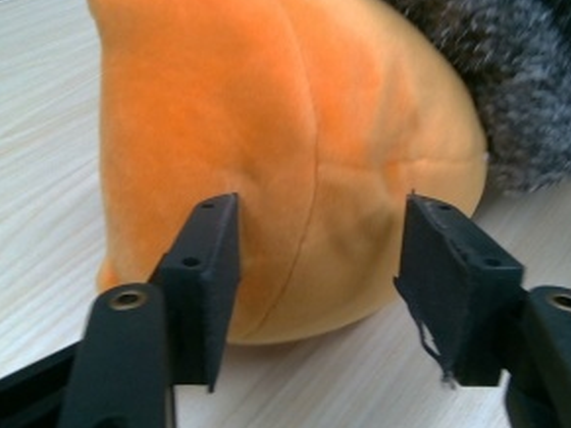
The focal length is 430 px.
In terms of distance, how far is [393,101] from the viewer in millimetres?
122

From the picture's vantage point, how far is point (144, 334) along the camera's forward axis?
61 mm

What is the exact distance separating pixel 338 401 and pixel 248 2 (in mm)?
130

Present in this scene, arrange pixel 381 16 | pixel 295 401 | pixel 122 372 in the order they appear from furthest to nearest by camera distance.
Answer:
1. pixel 295 401
2. pixel 381 16
3. pixel 122 372

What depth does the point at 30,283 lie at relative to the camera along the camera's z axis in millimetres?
180

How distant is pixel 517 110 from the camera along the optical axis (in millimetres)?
137

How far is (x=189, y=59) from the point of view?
0.100 metres

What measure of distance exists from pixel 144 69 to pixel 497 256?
0.091 metres

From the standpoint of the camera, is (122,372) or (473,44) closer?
(122,372)

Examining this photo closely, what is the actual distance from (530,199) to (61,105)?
0.269 m

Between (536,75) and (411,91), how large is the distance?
4.3 centimetres

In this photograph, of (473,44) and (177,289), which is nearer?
(177,289)

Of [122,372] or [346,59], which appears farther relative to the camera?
[346,59]

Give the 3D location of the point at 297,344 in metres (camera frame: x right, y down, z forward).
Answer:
(0.005, 0.050, 0.164)

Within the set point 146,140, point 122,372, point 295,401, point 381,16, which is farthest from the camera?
point 295,401

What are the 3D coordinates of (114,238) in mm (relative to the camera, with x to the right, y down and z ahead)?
(-50, 7, 124)

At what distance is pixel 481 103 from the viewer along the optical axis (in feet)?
0.469

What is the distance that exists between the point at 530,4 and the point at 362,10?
0.054 m

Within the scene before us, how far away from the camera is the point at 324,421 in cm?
14.7

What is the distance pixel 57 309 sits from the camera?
0.566 feet

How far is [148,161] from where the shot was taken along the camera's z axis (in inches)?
4.26

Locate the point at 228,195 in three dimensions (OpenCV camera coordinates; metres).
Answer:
(-0.013, -0.004, 0.100)

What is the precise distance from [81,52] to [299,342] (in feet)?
0.834
